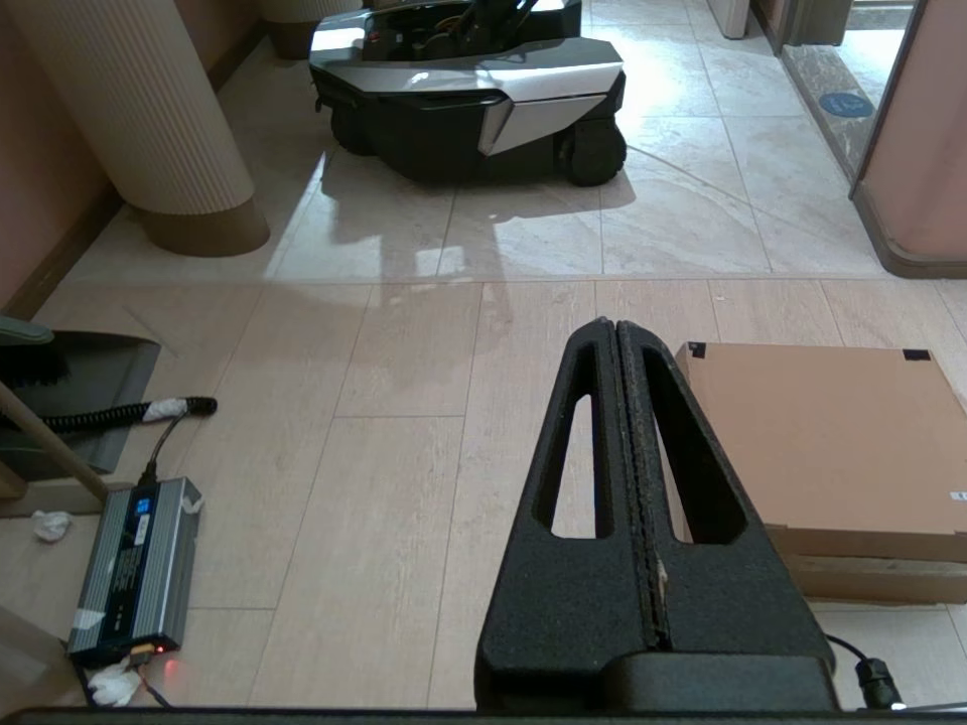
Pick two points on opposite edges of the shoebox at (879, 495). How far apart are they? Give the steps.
Real size ≈ 36.1 cm
Opposite edges: (793, 346), (942, 602)
Apparent size = √((942 - 793)² + (602 - 346)²) = 296 px
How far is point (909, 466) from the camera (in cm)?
77.0
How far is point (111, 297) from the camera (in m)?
1.197
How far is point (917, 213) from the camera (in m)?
1.112
